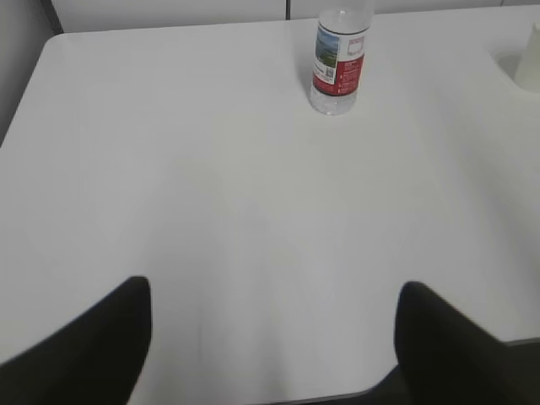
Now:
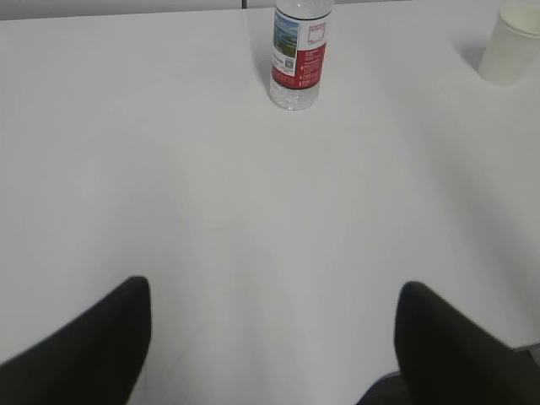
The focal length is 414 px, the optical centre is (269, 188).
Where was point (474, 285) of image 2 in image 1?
[497, 280]
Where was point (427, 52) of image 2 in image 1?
[462, 60]
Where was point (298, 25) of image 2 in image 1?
[339, 39]
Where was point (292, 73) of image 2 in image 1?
[332, 82]
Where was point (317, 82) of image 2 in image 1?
[355, 89]
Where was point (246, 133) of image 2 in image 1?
[288, 136]
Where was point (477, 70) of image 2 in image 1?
[513, 77]
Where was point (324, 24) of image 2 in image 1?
[363, 38]
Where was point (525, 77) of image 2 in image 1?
out of view
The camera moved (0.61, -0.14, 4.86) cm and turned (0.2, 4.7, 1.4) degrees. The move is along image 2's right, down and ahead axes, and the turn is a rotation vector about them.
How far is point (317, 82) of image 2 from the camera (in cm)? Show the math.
Match in image 1: (355, 89)
Lens distortion: small
Corrected for the turn = (355, 89) rotated by (-0.2, -4.7, -1.4) degrees = (318, 90)
Disparity in y = 90 - 82 = 8 px, too small to triangulate
Estimated depth: about 49.9 cm
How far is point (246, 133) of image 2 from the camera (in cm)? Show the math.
Match in image 1: (288, 136)
Lens distortion: small
Corrected for the turn = (288, 136) rotated by (-0.2, -4.7, -1.4) degrees = (253, 137)
Disparity in x = 253 - 246 = 7 px, too small to triangulate
Estimated depth: about 48.4 cm
